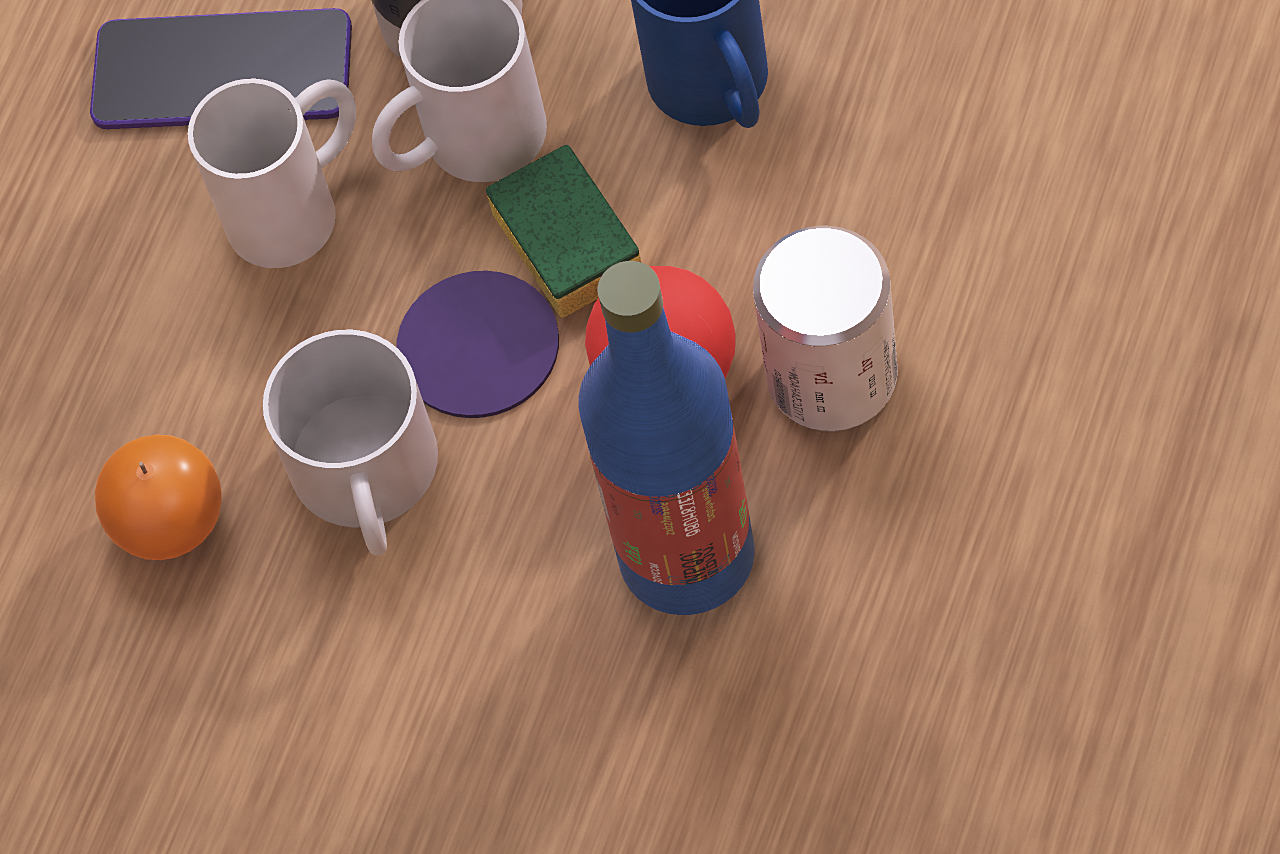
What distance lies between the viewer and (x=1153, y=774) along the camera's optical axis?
6.129 feet

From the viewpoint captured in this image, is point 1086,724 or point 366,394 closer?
point 1086,724

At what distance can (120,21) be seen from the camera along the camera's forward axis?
2.15 m

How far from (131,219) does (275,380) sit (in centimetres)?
20.0

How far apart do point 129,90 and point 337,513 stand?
324 mm

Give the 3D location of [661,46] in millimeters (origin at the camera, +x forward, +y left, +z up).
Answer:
(2013, -12, 217)

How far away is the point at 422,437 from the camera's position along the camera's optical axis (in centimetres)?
195.4

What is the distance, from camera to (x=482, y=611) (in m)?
1.95

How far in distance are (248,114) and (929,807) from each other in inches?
22.07

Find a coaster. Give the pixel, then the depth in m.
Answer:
[479,343], 2.024 m

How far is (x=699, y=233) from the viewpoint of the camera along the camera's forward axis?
6.714 ft

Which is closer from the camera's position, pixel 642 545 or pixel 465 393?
pixel 642 545

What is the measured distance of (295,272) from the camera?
2.06 m

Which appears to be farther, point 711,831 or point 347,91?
point 347,91

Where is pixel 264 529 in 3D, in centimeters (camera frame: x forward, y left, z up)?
(198.8, 21.1, -5.8)

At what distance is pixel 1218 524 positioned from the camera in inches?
75.96

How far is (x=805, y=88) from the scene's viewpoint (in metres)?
2.08

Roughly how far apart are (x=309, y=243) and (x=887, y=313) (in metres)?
0.36
